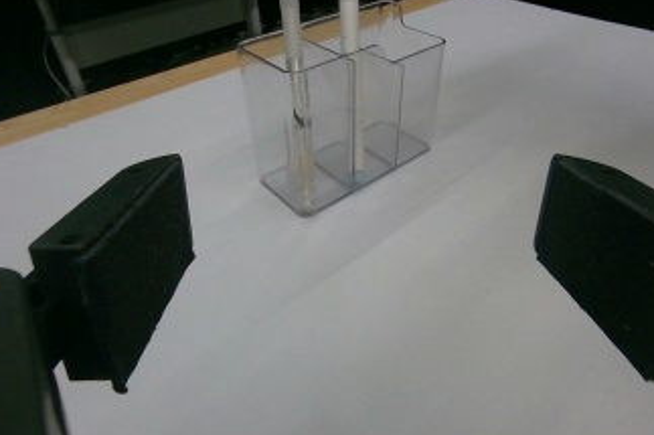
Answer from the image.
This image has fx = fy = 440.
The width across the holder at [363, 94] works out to 13.3 cm.
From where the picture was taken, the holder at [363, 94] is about 26.5 cm away.
